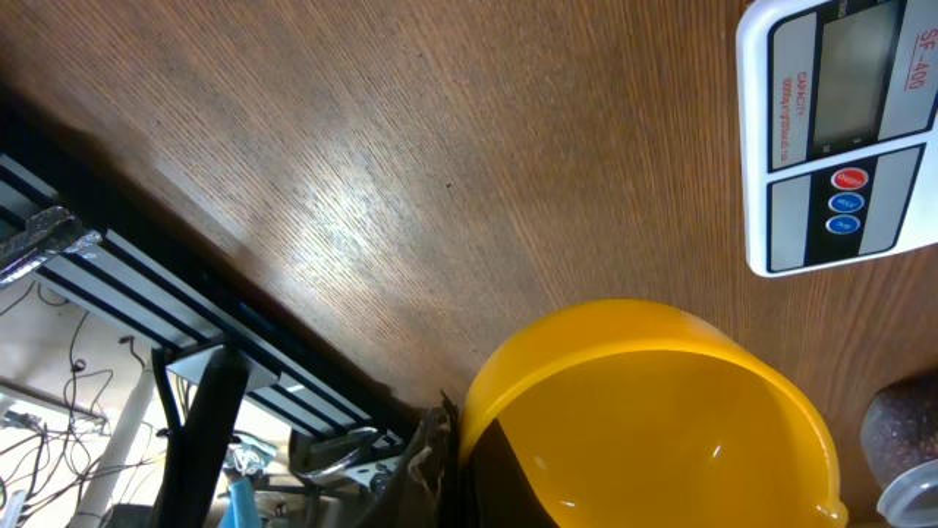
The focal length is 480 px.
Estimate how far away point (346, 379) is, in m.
0.33
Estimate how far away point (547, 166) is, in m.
0.21
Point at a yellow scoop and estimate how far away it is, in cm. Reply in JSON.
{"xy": [666, 434], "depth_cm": 11.1}
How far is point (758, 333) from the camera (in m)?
0.32
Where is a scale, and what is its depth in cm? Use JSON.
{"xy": [836, 57], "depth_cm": 16.4}
